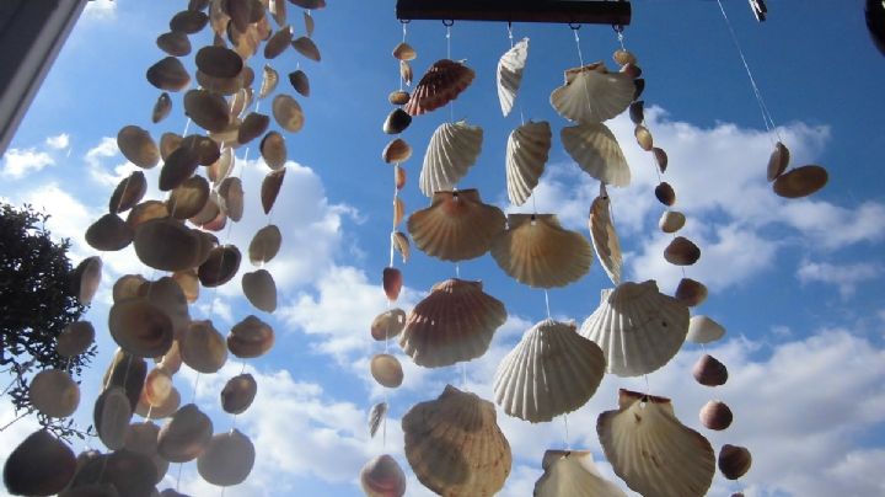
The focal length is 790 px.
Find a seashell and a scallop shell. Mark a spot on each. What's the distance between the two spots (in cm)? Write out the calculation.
Seashell: at (637, 327), depth ≈ 78.5 cm
Scallop shell: at (548, 373), depth ≈ 75.2 cm
Difference across the image ≈ 10.0 cm
Depth difference = 78.5 - 75.2 = 3.3 cm
Distance = sqrt(difference across the image^2 + depth difference^2) = sqrt(10.0^2 + 3.3^2) = 10.5 cm
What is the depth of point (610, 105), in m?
0.887
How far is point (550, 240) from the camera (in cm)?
82.3
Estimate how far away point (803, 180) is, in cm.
83.4
